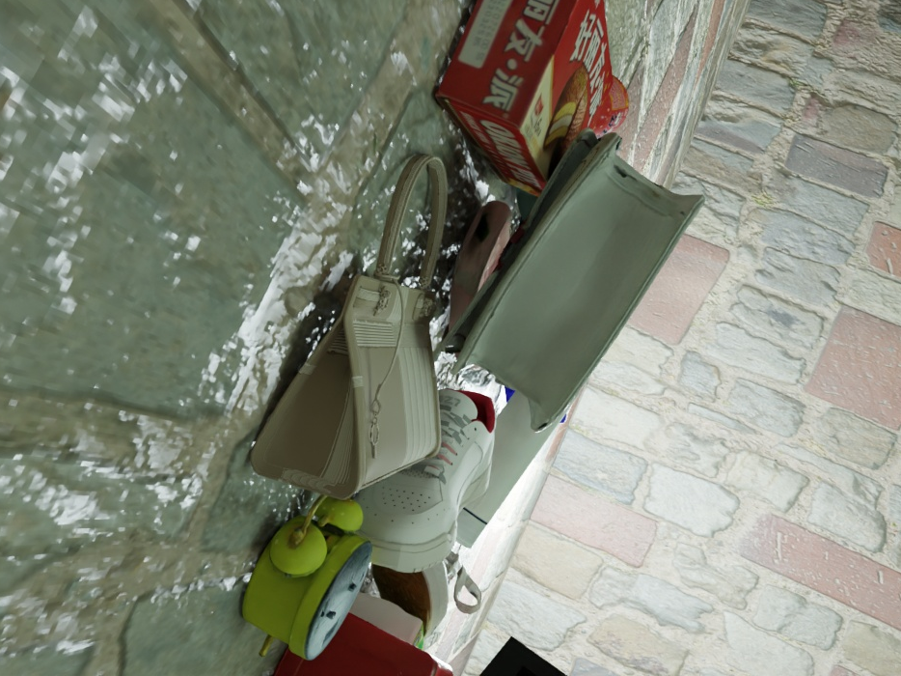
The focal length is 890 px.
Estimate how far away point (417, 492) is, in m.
0.680
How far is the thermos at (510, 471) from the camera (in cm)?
104.9
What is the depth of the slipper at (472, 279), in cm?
76.4
